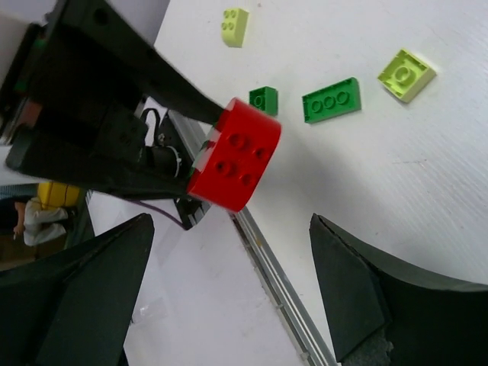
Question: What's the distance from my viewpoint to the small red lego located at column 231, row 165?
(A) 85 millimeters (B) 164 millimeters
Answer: B

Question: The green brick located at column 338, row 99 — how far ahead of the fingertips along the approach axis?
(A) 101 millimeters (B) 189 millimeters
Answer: B

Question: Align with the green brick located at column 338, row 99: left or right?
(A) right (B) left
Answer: A

